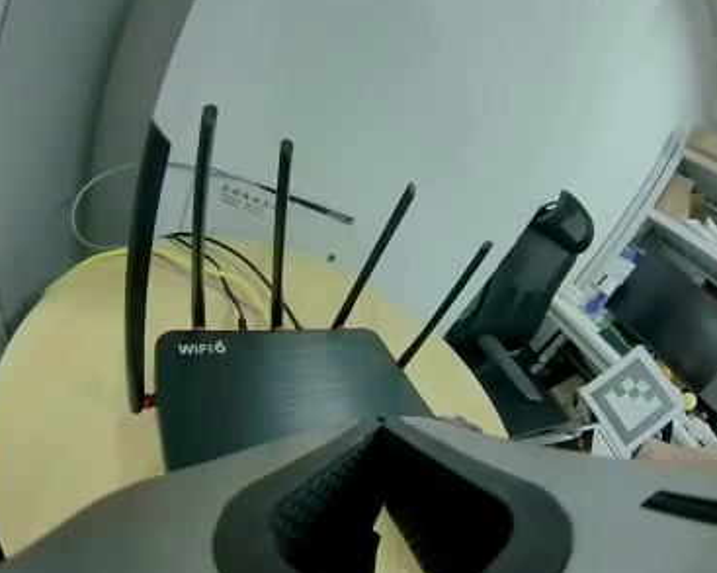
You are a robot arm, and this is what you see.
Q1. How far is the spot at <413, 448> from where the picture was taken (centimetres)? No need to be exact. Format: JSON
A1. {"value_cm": 8}

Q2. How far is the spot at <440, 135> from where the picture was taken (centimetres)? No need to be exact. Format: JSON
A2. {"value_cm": 53}

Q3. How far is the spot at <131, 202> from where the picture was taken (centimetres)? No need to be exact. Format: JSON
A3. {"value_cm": 44}

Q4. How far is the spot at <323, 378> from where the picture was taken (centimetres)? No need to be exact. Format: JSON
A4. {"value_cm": 28}

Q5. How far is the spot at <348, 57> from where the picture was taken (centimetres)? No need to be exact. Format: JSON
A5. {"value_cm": 40}

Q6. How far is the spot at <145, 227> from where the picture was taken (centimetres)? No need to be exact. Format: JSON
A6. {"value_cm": 14}

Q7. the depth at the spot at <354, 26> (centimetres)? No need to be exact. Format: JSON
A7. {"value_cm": 37}

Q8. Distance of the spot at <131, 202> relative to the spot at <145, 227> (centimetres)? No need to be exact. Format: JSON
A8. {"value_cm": 43}

